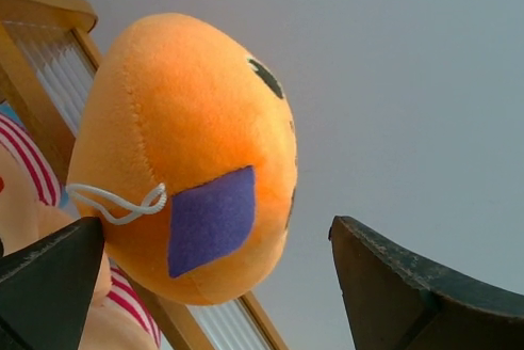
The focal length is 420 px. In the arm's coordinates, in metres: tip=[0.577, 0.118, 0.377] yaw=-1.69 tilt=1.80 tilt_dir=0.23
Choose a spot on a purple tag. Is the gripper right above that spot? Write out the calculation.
Purple tag: pixel (212, 215)
Going straight down, the gripper lands at: (216, 223)
Error right in the picture ≈ -0.010 m
Error up in the picture ≈ -0.013 m
Picture right, in the arm's axes = (cos(yaw), sin(yaw)) = (cos(-1.69), sin(-1.69)) = (-0.119, -0.993)
Picture up, in the arm's axes = (-sin(yaw), cos(yaw)) = (0.993, -0.119)
Move = error right * picture right + error up * picture up = -0.010 * (-0.119, -0.993) + (-0.013) * (0.993, -0.119) = (-0.012, 0.011) m
New position = tip + move = (0.577, 0.118) + (-0.012, 0.011) = (0.565, 0.129) m
Distance to move = sqrt((-0.012)^2 + 0.011^2) = 0.016 m
Lined up (within 0.02 m)? 0.016 < 0.02, so yes
